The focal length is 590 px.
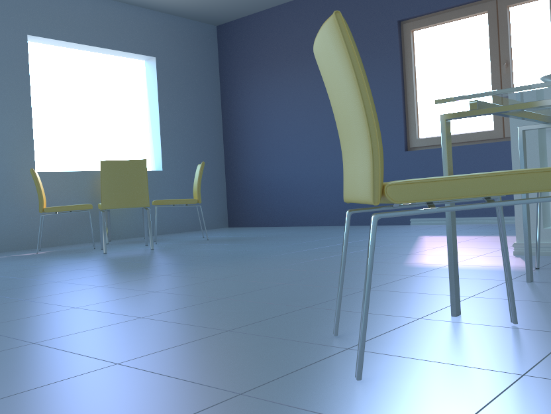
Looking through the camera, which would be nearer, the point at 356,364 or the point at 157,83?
the point at 356,364

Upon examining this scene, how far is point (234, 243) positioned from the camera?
15.2 feet

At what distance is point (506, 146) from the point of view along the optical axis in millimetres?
5048

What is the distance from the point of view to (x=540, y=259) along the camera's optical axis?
2.67 m

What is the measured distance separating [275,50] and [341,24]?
5.74 meters

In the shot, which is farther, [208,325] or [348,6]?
[348,6]

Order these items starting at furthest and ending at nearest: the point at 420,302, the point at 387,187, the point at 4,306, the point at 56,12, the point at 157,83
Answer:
1. the point at 157,83
2. the point at 56,12
3. the point at 4,306
4. the point at 420,302
5. the point at 387,187

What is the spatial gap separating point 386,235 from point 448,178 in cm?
350

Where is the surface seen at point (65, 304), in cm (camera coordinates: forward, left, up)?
(219, 78, -36)

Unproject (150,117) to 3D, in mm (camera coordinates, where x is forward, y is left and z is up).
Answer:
(6652, 1424, 1018)

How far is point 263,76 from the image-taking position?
680 centimetres

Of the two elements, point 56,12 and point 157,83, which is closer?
point 56,12

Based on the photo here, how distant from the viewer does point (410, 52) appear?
5629 mm

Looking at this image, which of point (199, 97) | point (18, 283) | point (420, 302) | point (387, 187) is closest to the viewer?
point (387, 187)

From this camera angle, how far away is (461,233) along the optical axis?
4.33 meters

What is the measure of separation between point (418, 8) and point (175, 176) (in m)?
3.14

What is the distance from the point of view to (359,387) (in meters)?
1.08

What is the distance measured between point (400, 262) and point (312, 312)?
119 cm

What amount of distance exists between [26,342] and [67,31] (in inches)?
190

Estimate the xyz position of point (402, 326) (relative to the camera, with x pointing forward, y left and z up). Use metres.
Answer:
(1.54, -0.33, -0.31)

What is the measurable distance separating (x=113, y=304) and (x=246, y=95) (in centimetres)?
517

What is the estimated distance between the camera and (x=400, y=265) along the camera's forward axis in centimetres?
276

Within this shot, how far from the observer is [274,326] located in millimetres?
1626
